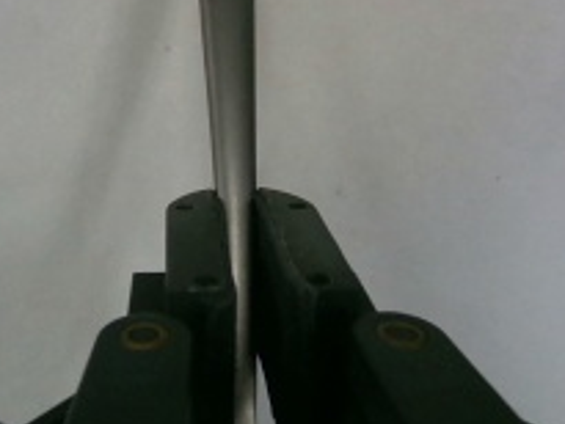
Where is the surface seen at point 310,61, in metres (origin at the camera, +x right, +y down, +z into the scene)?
(0.007, -0.039, 0.157)

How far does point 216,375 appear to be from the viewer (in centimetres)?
7.7

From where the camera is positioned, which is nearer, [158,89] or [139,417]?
[139,417]

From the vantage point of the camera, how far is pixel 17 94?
13.7 centimetres

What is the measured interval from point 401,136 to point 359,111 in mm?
13

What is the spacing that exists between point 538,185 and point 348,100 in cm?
5.6

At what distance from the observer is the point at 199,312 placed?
0.249ft

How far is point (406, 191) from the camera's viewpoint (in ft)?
0.529

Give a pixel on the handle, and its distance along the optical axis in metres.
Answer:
(230, 48), 0.094 metres

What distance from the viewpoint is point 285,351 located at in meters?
0.080

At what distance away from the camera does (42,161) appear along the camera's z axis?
0.138 meters

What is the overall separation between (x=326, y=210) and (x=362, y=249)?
0.044 feet

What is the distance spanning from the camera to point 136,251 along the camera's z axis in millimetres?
142

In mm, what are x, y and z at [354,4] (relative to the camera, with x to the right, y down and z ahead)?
(18, -55, 161)

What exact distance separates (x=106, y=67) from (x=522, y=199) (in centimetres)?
11.4

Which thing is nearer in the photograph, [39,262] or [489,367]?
[39,262]

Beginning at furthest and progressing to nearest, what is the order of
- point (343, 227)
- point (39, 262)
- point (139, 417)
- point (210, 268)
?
1. point (343, 227)
2. point (39, 262)
3. point (210, 268)
4. point (139, 417)

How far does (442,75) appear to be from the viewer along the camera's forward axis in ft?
0.544
